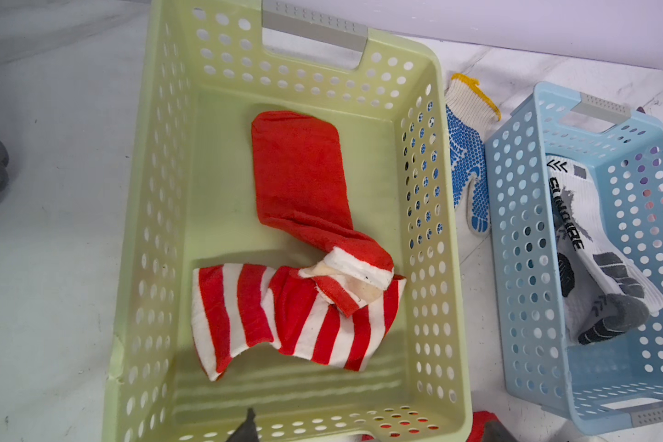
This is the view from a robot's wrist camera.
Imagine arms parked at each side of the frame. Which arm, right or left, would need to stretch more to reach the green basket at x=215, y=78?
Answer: right
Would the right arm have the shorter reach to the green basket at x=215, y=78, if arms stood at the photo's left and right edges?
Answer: no
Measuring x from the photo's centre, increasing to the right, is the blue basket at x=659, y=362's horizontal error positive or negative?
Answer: positive
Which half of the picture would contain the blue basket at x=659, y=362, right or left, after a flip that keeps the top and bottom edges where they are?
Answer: left
